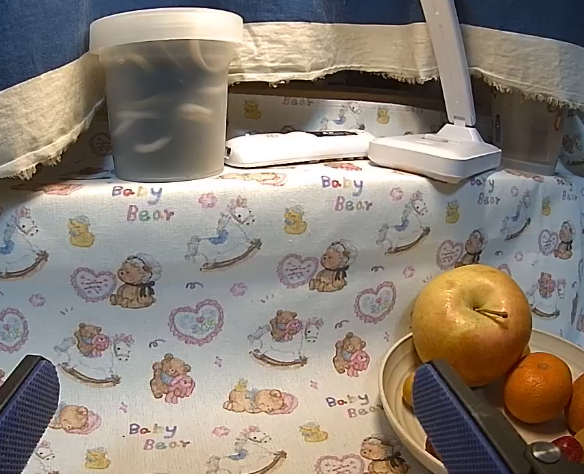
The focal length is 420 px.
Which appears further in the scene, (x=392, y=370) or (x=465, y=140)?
(x=465, y=140)

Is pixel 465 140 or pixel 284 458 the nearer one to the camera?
pixel 284 458

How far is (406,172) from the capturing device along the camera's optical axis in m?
0.309

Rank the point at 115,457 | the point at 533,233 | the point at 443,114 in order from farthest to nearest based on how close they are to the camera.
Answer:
the point at 443,114, the point at 533,233, the point at 115,457

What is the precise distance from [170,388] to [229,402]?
41mm

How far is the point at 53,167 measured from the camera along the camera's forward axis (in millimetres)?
246

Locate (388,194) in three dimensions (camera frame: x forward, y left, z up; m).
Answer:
(0.289, -0.068, 0.029)

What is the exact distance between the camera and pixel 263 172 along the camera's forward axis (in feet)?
0.908

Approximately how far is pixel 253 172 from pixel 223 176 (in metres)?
0.022

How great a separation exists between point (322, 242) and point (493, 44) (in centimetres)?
22.5

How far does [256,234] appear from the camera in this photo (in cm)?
26.1

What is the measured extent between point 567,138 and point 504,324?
0.993 ft

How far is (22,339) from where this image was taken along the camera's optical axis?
229 millimetres

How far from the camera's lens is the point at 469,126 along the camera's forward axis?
0.366m

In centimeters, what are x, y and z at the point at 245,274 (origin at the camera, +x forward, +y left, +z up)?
(26.9, 3.0, -2.4)

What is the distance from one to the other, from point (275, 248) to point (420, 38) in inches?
8.94

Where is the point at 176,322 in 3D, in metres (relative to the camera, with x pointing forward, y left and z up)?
(0.263, 0.074, -0.056)

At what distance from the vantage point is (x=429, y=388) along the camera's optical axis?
9.9 centimetres

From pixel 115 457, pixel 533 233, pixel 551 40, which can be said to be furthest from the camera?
pixel 533 233

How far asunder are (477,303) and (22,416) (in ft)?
0.875

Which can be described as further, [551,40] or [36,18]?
[551,40]

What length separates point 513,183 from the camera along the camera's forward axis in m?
0.335

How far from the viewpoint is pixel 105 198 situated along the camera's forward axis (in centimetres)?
22.8
